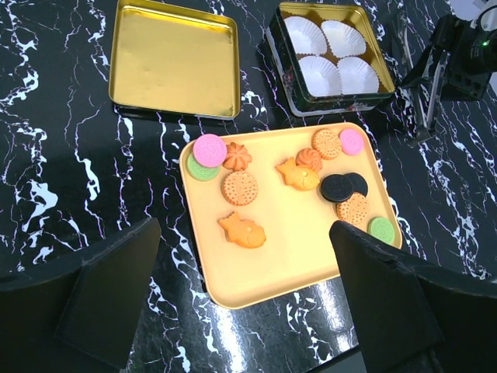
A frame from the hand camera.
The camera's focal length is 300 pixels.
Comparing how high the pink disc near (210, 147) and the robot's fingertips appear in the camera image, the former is higher.
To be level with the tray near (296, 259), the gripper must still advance 111 millimeters.
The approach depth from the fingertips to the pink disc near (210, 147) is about 216 millimeters.
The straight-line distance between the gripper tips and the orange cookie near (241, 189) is 256 millimeters.
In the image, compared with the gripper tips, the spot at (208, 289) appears lower.
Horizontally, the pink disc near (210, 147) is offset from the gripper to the left.
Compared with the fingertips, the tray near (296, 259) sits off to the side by 64 millimeters to the right.
